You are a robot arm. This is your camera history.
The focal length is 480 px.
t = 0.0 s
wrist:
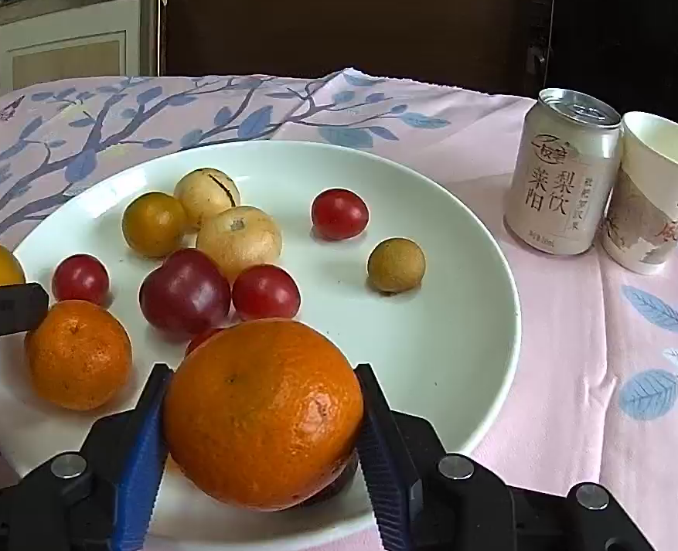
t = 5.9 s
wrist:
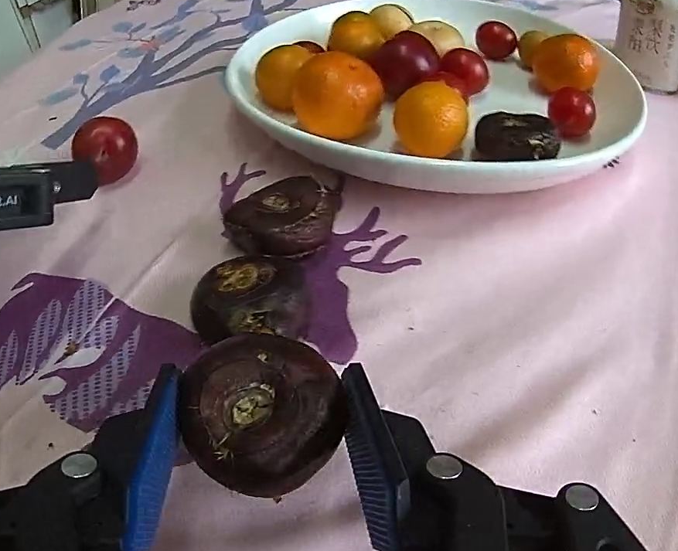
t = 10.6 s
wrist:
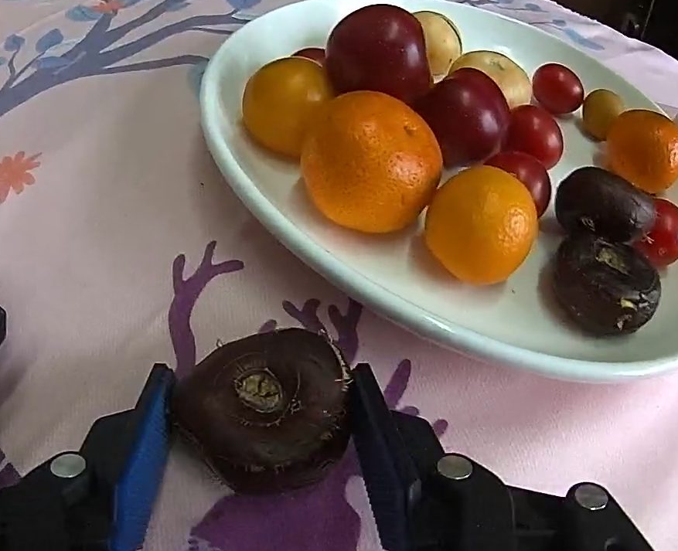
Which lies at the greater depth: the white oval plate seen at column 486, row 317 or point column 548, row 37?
point column 548, row 37

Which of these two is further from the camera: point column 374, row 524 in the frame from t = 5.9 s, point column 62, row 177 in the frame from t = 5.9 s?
point column 62, row 177 in the frame from t = 5.9 s

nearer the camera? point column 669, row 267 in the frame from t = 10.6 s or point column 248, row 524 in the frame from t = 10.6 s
point column 248, row 524 in the frame from t = 10.6 s

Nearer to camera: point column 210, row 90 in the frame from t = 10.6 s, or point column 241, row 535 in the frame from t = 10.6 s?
point column 241, row 535 in the frame from t = 10.6 s

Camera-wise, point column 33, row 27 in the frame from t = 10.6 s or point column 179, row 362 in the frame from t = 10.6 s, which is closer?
point column 179, row 362 in the frame from t = 10.6 s

